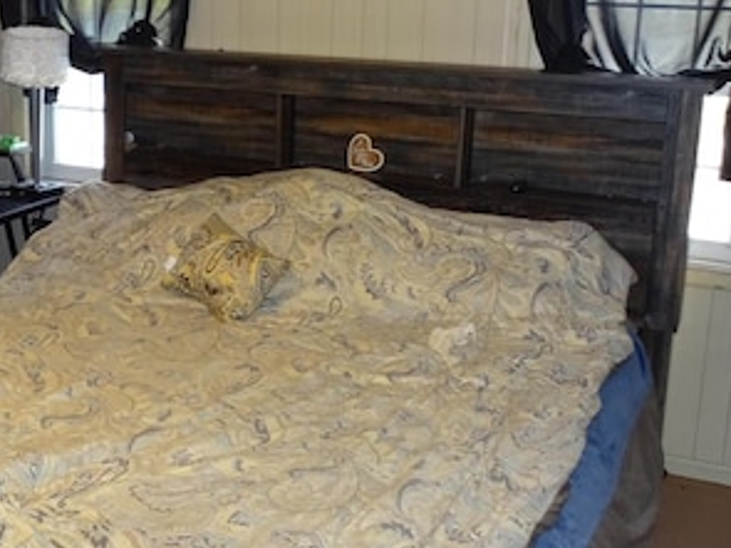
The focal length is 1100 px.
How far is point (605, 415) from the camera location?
2.98 m

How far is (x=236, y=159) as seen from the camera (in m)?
4.14

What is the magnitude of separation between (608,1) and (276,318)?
1550 mm

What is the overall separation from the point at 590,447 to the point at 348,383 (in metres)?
0.62

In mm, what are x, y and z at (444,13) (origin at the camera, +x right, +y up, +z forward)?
(282, 939, 3982)

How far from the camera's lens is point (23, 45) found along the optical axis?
4205 mm

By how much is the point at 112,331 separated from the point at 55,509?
1.11m

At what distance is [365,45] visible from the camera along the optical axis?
4.10 metres

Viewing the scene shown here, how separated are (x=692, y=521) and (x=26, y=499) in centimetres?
243

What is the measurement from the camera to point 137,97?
13.9ft

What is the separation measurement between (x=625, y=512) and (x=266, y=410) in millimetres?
903

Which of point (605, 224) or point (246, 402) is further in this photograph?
point (605, 224)

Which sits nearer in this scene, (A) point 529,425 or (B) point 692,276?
(A) point 529,425

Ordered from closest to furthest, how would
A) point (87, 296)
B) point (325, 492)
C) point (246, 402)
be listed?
point (325, 492), point (246, 402), point (87, 296)

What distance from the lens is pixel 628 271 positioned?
11.7 feet

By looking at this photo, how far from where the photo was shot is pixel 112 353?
118 inches

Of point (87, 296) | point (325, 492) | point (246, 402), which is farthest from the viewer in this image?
point (87, 296)

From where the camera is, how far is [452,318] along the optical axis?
11.1 ft

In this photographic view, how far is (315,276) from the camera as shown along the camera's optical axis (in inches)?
137

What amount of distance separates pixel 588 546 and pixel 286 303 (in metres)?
1.36

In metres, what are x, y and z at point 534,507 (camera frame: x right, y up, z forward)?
(0.33, -0.46, 2.29)

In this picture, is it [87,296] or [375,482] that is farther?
[87,296]

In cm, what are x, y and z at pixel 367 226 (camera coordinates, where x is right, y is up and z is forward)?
(0, 15, 356)
